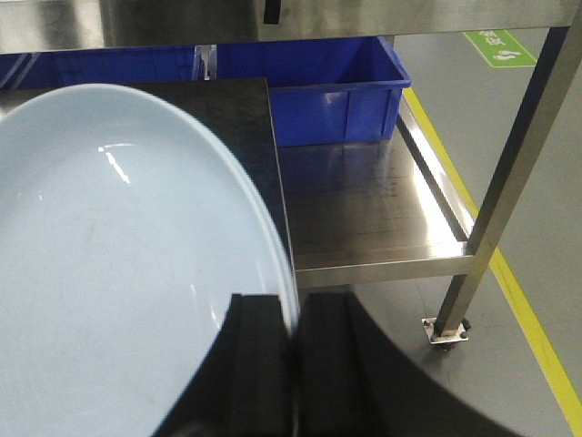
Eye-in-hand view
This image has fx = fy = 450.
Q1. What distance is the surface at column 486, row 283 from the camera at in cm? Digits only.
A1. 130.2

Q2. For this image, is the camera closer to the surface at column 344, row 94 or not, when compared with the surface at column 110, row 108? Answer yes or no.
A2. no

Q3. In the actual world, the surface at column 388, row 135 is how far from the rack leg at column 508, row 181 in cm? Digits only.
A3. 46.9

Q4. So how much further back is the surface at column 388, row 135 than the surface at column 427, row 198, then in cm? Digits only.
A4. 18.3

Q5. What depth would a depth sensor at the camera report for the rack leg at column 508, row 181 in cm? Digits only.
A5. 76.6

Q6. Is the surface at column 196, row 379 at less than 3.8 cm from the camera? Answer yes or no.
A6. no

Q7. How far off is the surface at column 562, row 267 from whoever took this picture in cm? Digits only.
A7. 133.9

